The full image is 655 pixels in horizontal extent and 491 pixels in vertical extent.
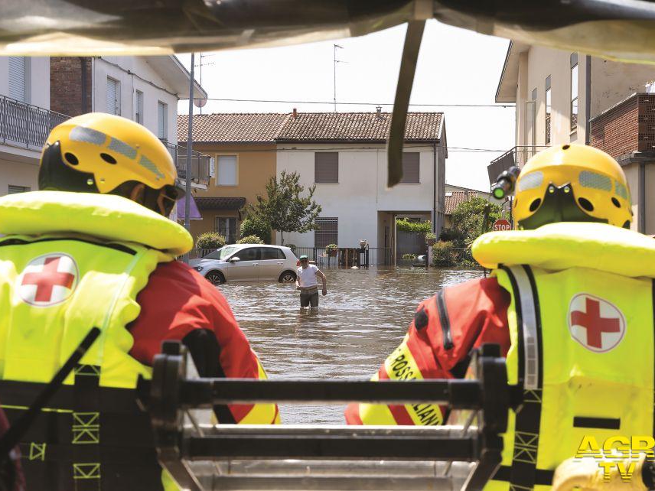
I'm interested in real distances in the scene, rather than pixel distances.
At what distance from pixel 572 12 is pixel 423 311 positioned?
1.18 metres

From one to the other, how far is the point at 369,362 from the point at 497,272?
341 inches

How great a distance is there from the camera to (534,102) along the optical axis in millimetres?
29219

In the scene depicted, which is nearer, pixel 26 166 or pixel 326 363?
pixel 326 363

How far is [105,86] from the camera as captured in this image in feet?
89.5

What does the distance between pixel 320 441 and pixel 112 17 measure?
1.08 m

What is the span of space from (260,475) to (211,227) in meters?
45.9

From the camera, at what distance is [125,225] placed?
8.34ft

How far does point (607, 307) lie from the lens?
246 cm

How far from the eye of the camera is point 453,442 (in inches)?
66.6

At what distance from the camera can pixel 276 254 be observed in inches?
1128

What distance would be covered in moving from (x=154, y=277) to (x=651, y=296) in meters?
1.47

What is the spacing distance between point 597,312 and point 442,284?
84.9ft

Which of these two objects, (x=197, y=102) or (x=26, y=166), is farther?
(x=197, y=102)

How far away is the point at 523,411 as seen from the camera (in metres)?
2.46

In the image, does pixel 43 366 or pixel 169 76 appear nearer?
pixel 43 366

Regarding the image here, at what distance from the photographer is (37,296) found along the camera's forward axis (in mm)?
2441

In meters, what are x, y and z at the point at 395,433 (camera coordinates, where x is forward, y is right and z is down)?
(1.88, 0.15, 0.41)

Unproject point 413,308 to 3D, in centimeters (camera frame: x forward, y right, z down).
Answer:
(1917, 190, 140)

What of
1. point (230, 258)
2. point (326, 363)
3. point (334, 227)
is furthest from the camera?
point (334, 227)

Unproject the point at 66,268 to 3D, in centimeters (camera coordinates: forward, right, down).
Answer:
(250, -75, 6)

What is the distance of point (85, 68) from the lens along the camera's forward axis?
85.4 feet

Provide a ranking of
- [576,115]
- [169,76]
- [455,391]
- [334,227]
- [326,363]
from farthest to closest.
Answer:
[334,227] → [169,76] → [576,115] → [326,363] → [455,391]
